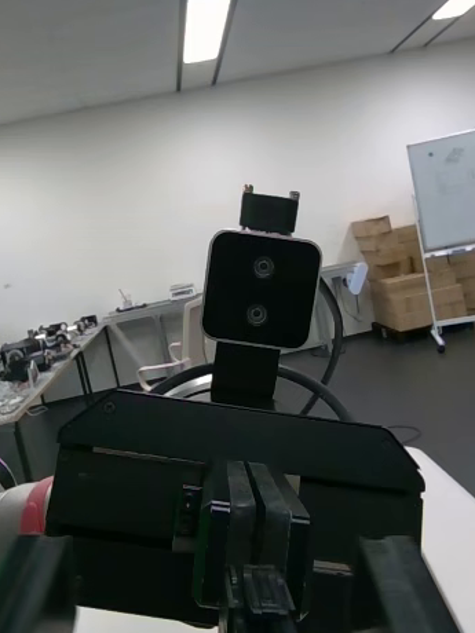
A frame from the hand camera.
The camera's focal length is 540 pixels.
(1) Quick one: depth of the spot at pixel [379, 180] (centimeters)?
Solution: Somewhere near 530.5 centimeters.
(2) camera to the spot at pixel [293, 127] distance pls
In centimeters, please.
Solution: Looks like 519.4 centimeters.
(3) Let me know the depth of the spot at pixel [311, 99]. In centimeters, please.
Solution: The spot at pixel [311, 99] sits about 519.6 centimeters away.
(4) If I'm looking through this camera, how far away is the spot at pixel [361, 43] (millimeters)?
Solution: The camera is 4868 millimeters from the spot at pixel [361, 43].
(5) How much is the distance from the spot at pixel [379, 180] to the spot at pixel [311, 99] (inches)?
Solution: I'd say 40.6 inches.
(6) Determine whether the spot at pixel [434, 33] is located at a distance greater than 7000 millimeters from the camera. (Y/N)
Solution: N.
